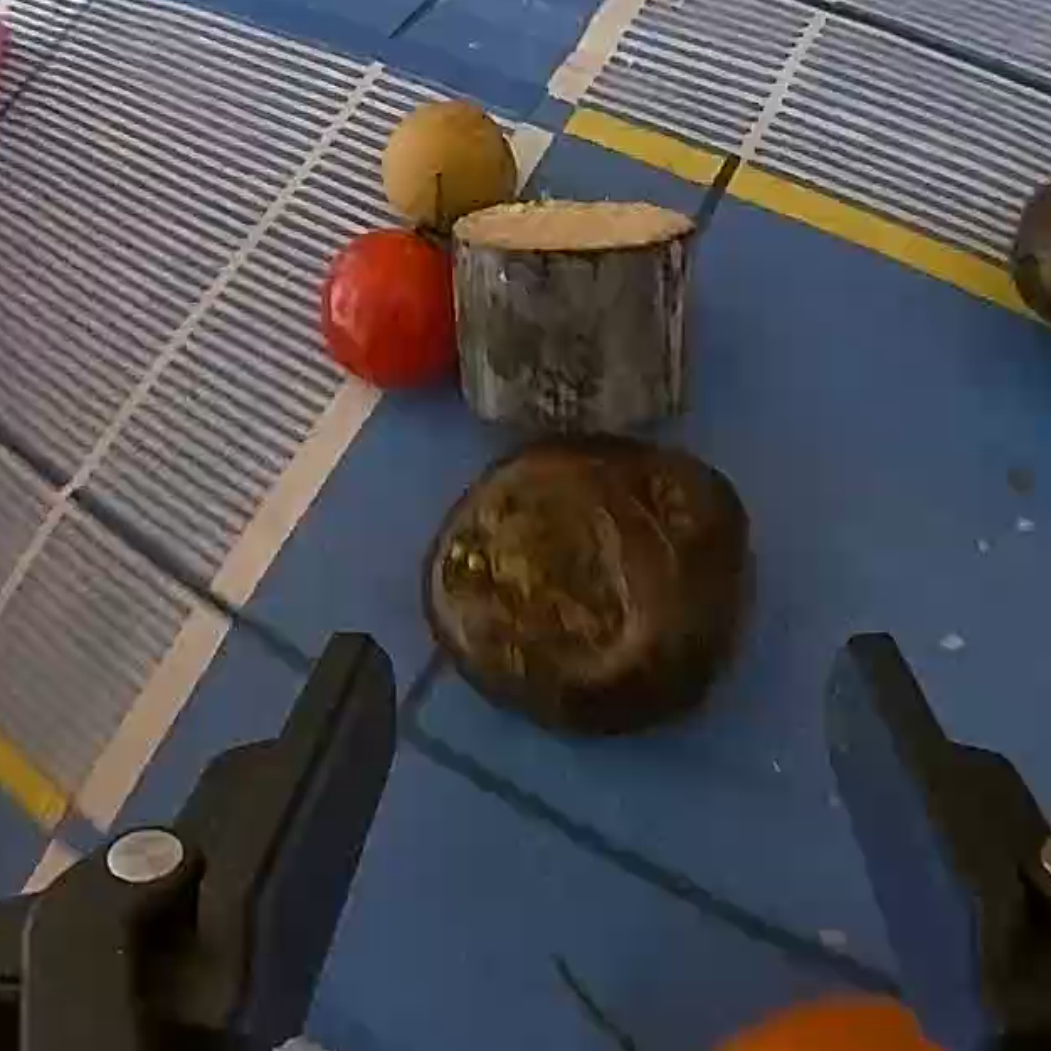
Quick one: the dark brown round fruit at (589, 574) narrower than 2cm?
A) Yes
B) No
B
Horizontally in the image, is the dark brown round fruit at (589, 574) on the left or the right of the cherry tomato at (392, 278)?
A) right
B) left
A
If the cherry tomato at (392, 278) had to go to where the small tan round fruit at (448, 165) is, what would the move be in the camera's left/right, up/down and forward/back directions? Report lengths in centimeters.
right 0.7cm; up 2.0cm; forward 1.0cm
